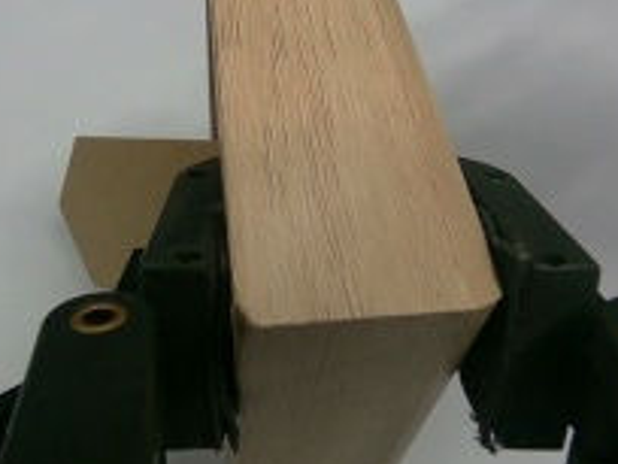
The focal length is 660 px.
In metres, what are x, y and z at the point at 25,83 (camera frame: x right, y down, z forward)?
(-0.110, -0.058, 0.248)

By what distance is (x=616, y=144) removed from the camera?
0.835 feet

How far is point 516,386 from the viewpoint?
0.071 m

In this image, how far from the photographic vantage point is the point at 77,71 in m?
0.254

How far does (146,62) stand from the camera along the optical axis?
0.856ft

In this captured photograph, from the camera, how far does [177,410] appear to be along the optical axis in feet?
0.265

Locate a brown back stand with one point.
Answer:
(113, 204)

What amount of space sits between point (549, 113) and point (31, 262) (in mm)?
199

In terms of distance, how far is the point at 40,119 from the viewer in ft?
0.779

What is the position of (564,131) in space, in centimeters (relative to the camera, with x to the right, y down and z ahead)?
(9.9, -3.9, 25.7)

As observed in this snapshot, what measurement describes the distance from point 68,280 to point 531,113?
0.183 m

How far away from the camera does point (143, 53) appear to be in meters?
0.264

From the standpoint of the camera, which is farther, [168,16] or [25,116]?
[168,16]

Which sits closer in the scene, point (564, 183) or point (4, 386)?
point (4, 386)

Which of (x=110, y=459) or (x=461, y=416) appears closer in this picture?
(x=110, y=459)

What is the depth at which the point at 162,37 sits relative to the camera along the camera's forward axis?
0.270m

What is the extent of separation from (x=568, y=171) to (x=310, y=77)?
188mm

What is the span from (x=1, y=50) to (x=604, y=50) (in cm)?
25.7
